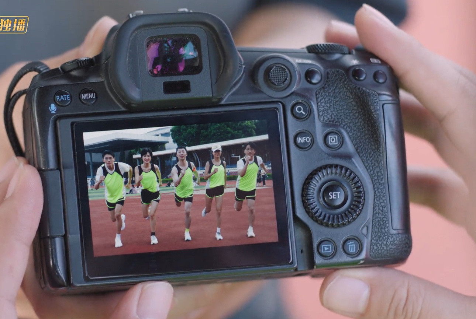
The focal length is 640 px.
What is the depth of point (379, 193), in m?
0.236
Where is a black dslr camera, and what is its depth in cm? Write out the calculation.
Position in the image: (203, 111)
Opposite edges: (26, 154), (403, 160)
Size in pixels = sqrt((403 - 26)**2 + (160 - 154)**2) = 377 px
True size ~ 13.4 cm
Depth = focal length * true size / size in pixels = 640 * 13.4 / 377 = 22.7 cm
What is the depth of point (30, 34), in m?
0.312
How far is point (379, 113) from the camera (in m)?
0.236
